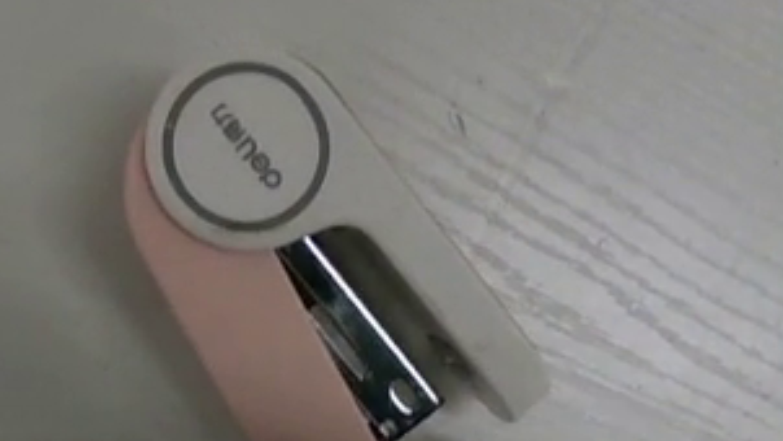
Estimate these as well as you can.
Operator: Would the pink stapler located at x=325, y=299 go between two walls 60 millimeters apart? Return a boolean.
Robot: true
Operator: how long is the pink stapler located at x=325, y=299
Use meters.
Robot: approx. 0.058 meters
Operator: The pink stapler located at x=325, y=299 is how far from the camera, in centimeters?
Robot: approx. 14.5 centimeters
